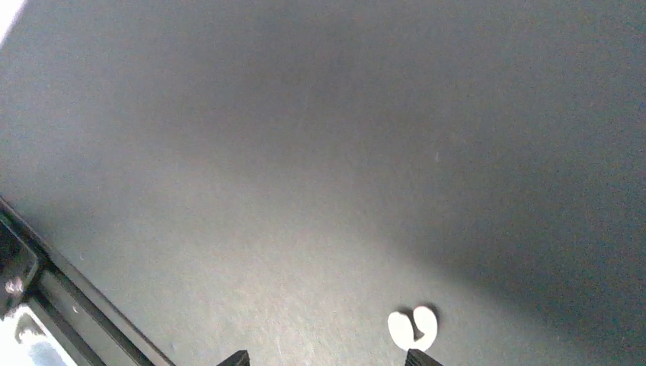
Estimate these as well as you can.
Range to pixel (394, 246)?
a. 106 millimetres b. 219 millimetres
b. 219 millimetres
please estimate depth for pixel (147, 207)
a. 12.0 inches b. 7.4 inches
a. 12.0 inches
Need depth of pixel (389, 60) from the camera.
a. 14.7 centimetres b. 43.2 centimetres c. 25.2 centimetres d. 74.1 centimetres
c. 25.2 centimetres
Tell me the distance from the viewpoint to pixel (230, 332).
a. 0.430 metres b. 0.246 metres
b. 0.246 metres
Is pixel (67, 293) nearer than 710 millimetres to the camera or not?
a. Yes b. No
a. Yes
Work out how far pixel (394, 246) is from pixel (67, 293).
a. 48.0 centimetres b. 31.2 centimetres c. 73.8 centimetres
b. 31.2 centimetres
